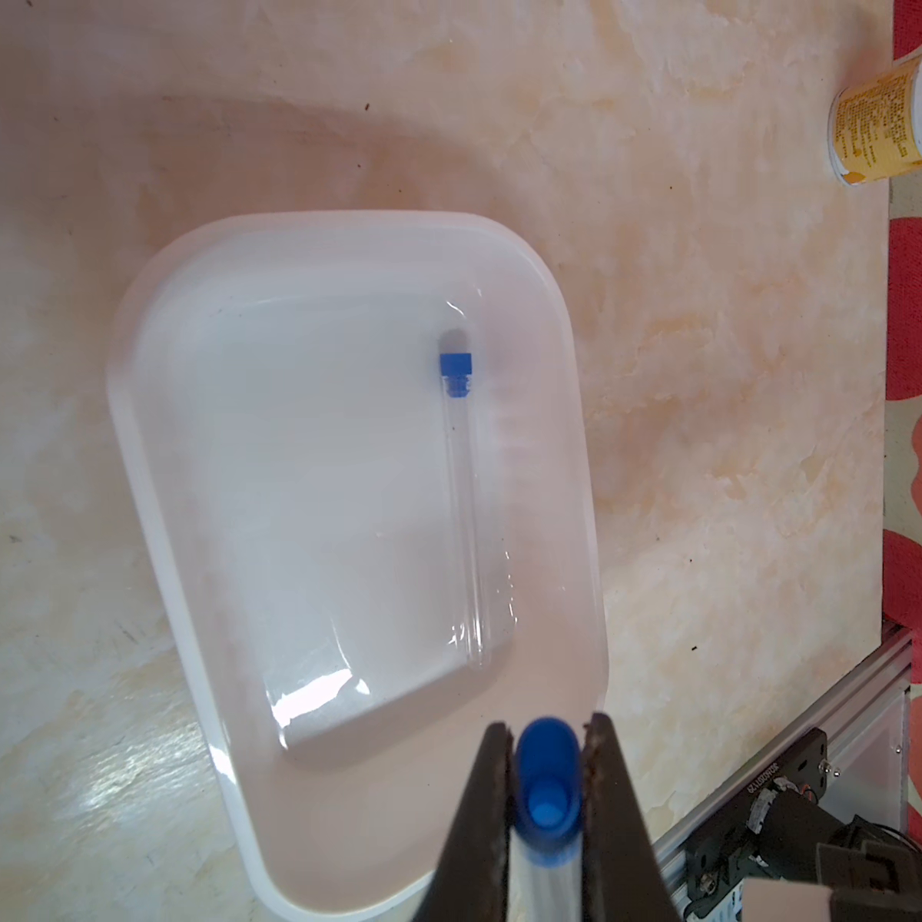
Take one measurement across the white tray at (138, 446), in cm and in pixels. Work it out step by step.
Physical span ≈ 16.3 cm
Opposite edges: (164, 605), (591, 488)
Span in pixels = √((591 − 164)² + (605 − 488)²) = 443 px
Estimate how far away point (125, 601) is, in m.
0.202
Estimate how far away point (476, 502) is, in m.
0.280
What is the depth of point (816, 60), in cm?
41.5
